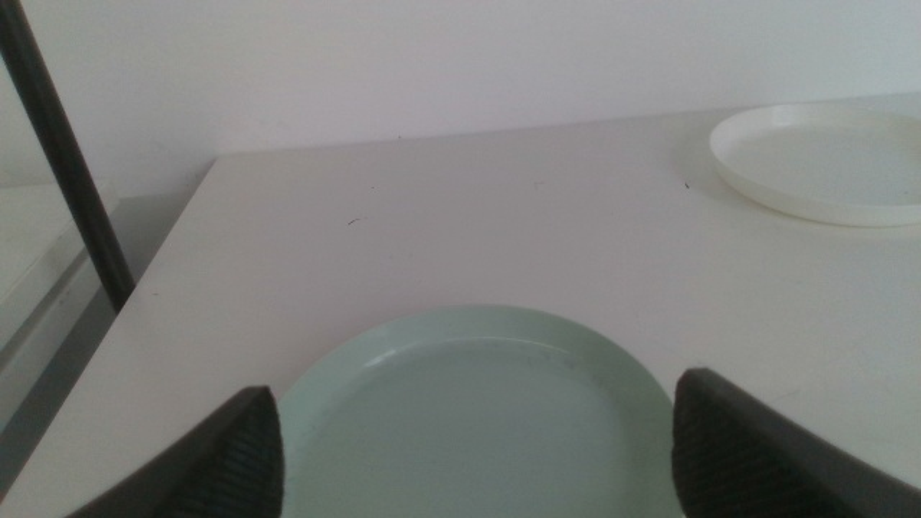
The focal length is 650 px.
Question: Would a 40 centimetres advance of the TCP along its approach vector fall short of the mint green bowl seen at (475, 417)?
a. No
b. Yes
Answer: a. No

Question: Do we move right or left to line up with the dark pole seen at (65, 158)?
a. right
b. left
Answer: b. left

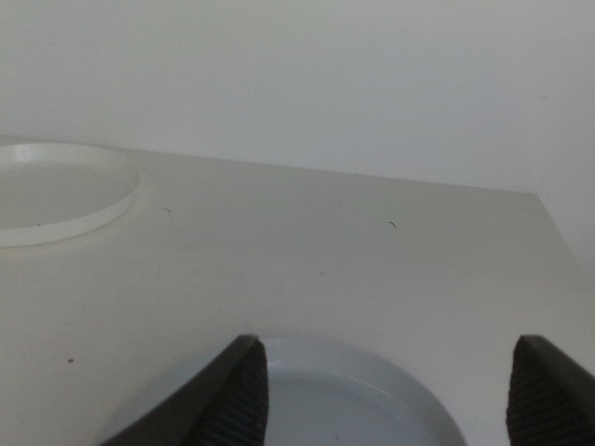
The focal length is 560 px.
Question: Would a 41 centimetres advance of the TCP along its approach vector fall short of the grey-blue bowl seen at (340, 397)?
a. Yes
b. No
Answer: b. No

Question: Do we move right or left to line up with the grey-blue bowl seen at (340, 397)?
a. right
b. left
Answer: b. left

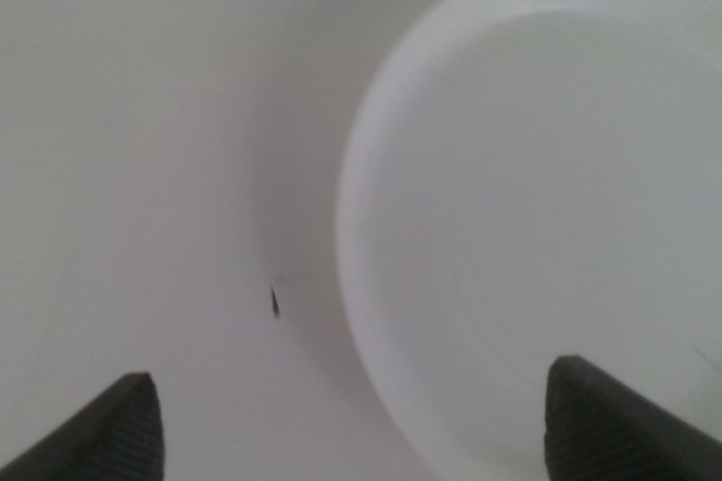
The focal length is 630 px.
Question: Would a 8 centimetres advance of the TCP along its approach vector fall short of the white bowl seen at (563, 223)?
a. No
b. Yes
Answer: b. Yes

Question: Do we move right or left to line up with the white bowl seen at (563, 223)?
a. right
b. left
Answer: a. right

